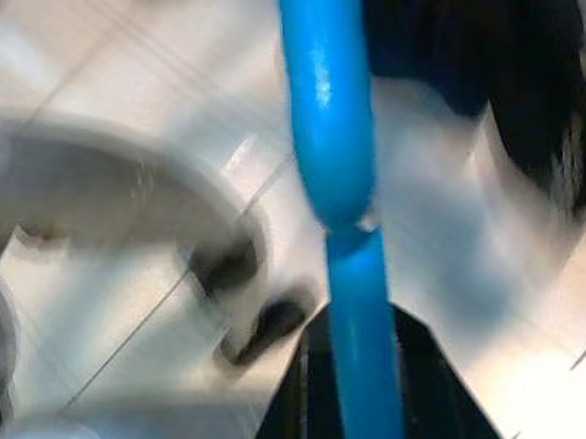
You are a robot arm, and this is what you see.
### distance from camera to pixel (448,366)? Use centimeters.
8.3 cm from the camera.

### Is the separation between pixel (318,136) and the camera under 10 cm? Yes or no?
Yes

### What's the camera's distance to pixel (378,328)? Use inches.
2.6 in or so.

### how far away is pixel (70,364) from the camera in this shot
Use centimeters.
Estimated at 97.6 cm.

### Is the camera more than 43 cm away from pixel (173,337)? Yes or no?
Yes

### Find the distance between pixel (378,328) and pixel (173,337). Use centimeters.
Approximately 90.9 cm.

